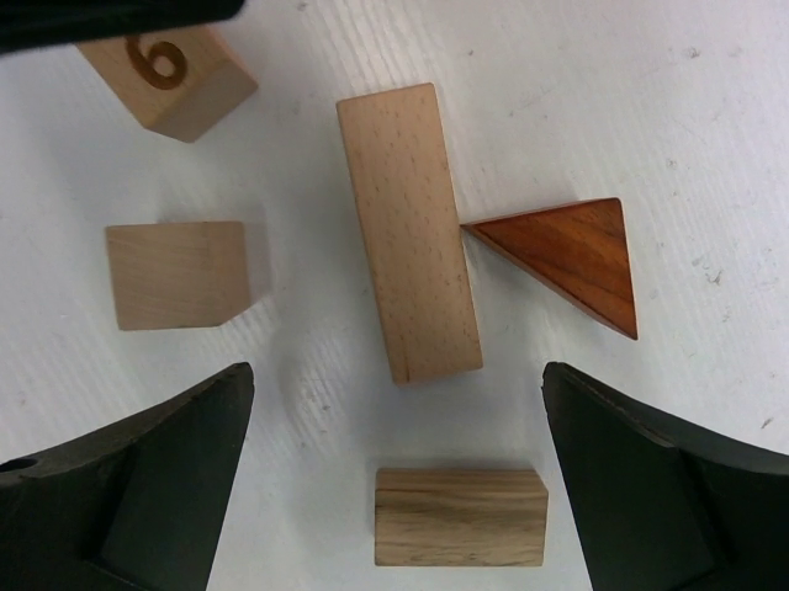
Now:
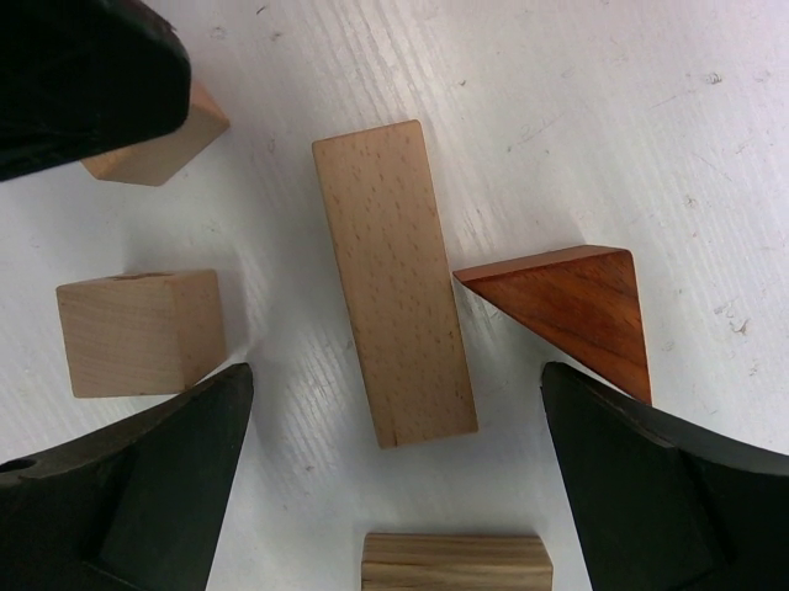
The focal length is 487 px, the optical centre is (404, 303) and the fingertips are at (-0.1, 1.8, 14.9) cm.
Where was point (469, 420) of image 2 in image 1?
[475, 357]
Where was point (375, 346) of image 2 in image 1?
[390, 288]
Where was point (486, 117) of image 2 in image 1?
[491, 84]
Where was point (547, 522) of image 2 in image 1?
[543, 458]
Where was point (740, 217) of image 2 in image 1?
[715, 177]
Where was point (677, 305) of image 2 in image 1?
[659, 257]
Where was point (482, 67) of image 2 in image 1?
[488, 38]
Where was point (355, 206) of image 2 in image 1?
[375, 160]
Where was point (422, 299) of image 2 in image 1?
[433, 245]
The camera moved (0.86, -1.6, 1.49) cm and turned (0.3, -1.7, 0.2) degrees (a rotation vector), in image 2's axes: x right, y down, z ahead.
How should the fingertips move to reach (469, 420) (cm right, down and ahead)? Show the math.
Match in image 1: (475, 357)
Lens distortion: small
Without the rotation = (475, 357) rotated by (-0.3, 1.7, -0.2) degrees = (490, 360)
Parallax in y = 360 - 420 = -60 px
Pixels from centre = 360 - 303 = 57 px
Depth = (focal length * move down - pixels from centre * move ahead) / parallax = (487 * (-1.6) - 57 * 1.49) / (-60) = (-779.2 - 84.93) / (-60) = -864.13 / (-60) = 14.4 cm
Right of the camera = (x - centre x) * depth / focal length = (469 - 404) * 14.4 / 487 = 1.9 cm
Down from the camera = (y - centre y) * depth / focal length = (420 - 303) * 14.4 / 487 = 3.5 cm
Offset = (right, down, depth) - fingertips = (1.9, 3.5, 14.4) - (-0.1, 1.8, 14.9) = (2.0, 1.7, -0.5) cm
Would the fingertips close on that exact spot? maybe
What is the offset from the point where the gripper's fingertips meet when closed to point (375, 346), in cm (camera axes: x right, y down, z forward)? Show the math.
Match in image 1: (390, 288)
Lens distortion: small
Without the rotation = (390, 288) rotated by (-0.3, 1.7, -0.2) degrees = (404, 291)
Parallax in y = 291 - 346 = -55 px
Pixels from centre = 291 - 303 = -12 px
Depth = (focal length * move down - pixels from centre * move ahead) / parallax = (487 * (-1.6) - (-12) * 1.49) / (-55) = (-779.2 - (-17.88)) / (-55) = -761.32 / (-55) = 13.8 cm
Right of the camera = (x - centre x) * depth / focal length = (375 - 404) * 13.8 / 487 = -0.8 cm
Down from the camera = (y - centre y) * depth / focal length = (346 - 303) * 13.8 / 487 = 1.2 cm
Offset = (right, down, depth) - fingertips = (-0.8, 1.2, 13.8) - (-0.1, 1.8, 14.9) = (-0.7, -0.6, -1.1) cm
Would the fingertips close on that exact spot? maybe
